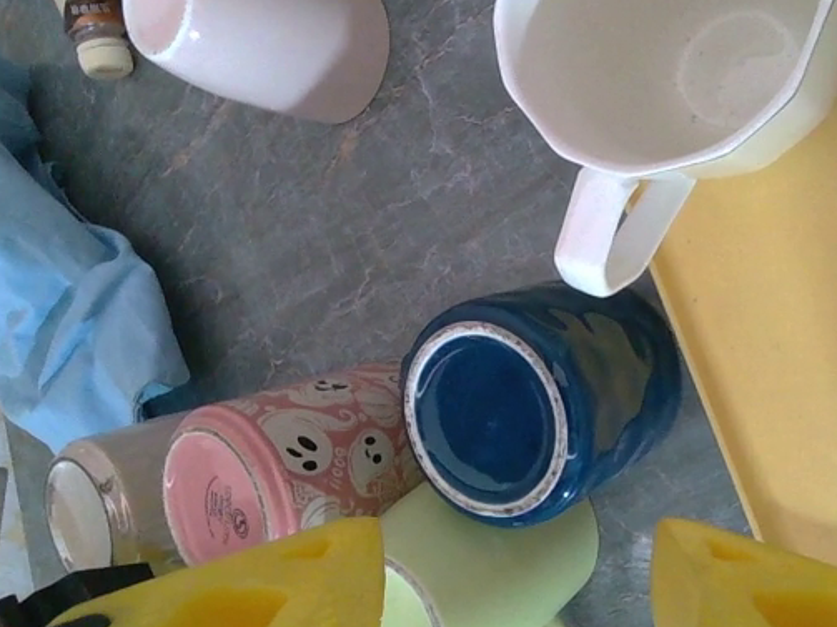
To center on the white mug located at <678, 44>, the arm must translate right.
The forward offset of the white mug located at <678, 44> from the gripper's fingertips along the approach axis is 19.3 cm.
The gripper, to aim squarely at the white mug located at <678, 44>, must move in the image up.
